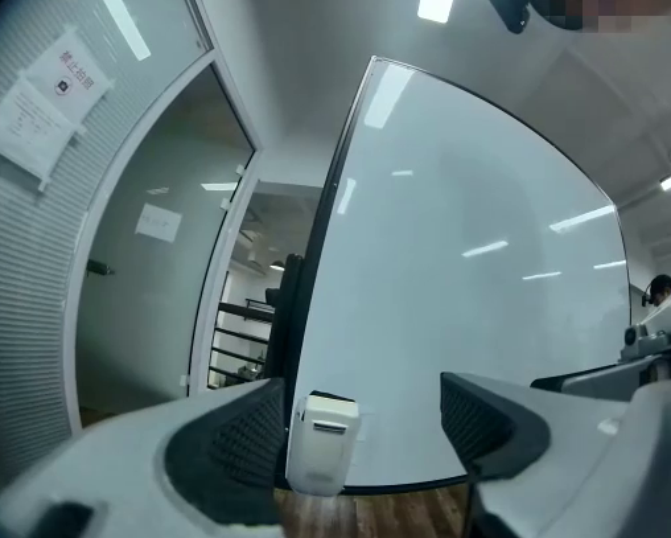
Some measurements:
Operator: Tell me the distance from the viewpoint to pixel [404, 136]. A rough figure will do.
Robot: ~311 millimeters
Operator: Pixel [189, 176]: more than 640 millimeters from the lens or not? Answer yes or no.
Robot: Yes
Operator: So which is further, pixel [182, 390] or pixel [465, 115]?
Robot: Pixel [182, 390]
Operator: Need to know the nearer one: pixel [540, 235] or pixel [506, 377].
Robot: Pixel [506, 377]
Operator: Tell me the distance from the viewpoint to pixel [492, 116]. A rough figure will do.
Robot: ~350 millimeters
